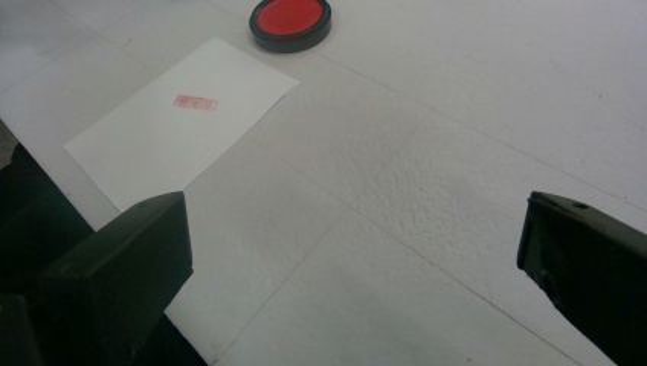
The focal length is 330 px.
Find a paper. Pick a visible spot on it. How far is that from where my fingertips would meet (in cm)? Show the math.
Where the fingertips would meet: pixel (349, 201), depth ≈ 11.2 cm
Paper: pixel (153, 144), depth ≈ 23.4 cm
Ahead = object depth − fingertip depth = 23.4 − 11.2 = 12.2 cm
Right of the fingertips ≈ -12.9 cm
Down from the fingertips ≈ -3.4 cm
Distance = √(ahead² + right² + down²) = √(12.2² + (-12.9)² + (-3.4)²) = 18.1 cm
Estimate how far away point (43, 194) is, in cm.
23.9
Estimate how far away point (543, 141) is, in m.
0.202
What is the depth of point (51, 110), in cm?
26.3
